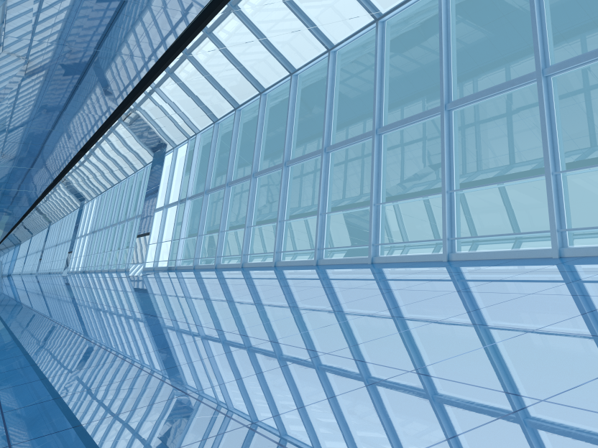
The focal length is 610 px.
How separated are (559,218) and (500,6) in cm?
4884

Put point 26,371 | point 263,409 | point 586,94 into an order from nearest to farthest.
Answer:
point 263,409
point 26,371
point 586,94

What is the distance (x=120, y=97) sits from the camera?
36.7 ft

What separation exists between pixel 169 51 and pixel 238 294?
12.5 feet

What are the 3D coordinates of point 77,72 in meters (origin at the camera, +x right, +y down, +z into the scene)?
(-3.65, -2.37, 9.74)

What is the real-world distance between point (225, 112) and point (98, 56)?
32.7 ft

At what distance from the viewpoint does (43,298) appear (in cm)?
1833

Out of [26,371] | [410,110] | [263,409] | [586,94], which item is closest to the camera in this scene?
[263,409]

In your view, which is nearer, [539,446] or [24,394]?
[539,446]

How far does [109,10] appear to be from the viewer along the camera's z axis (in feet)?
23.6

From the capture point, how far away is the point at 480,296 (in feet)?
19.8

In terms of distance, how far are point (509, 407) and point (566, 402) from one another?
23 cm

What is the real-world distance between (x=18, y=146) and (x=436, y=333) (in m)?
14.0

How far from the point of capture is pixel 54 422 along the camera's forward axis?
4209 mm

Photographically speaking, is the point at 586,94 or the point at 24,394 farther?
the point at 586,94

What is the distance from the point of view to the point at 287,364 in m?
4.67

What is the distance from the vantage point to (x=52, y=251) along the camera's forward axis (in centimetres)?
5662

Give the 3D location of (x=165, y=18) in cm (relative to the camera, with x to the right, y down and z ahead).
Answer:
(-172, -254, 745)

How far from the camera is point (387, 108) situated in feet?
145

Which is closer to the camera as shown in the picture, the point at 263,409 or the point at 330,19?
the point at 263,409

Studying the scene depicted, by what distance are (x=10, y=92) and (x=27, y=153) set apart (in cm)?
633

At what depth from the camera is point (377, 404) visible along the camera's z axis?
3436mm

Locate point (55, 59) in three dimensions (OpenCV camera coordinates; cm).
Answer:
(-378, -242, 910)
